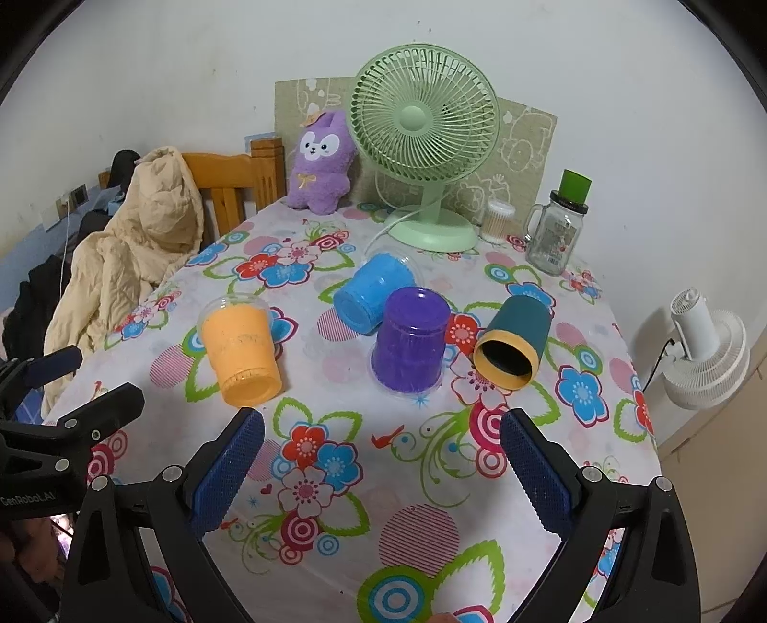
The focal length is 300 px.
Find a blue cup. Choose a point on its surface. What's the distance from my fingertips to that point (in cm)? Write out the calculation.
Where the fingertips would meet: at (383, 409), depth ≈ 12.9 cm
Blue cup: at (360, 299), depth ≈ 28.4 cm
Ahead = object depth - fingertip depth = 28.4 - 12.9 = 15.5 cm
Right of the fingertips ≈ -2.1 cm
Down from the fingertips ≈ -6.4 cm
Distance = √(ahead² + right² + down²) = √(15.5² + (-2.1)² + (-6.4)²) = 16.9 cm
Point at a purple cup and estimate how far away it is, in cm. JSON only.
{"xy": [408, 351], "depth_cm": 23.2}
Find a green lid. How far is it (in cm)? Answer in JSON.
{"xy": [574, 187], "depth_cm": 36.3}
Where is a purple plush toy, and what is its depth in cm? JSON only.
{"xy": [326, 150], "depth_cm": 48.3}
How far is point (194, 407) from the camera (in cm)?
23.1
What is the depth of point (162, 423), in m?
0.211
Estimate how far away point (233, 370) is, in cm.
20.9
